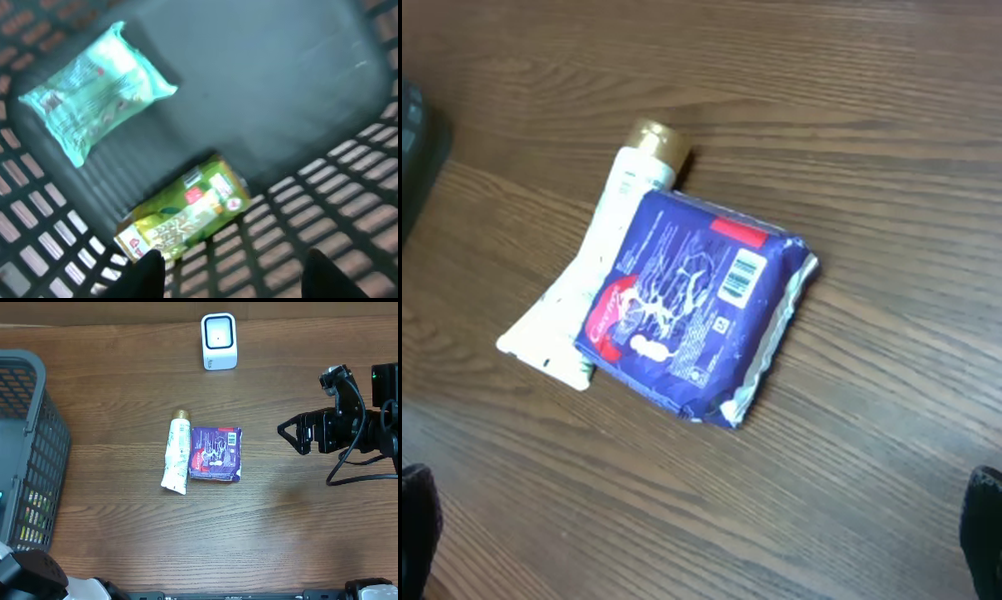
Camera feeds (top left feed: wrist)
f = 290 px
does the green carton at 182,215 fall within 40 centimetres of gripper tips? yes
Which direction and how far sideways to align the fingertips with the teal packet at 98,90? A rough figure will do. 12 centimetres to the left
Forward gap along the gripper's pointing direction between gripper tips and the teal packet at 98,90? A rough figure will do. 20 centimetres
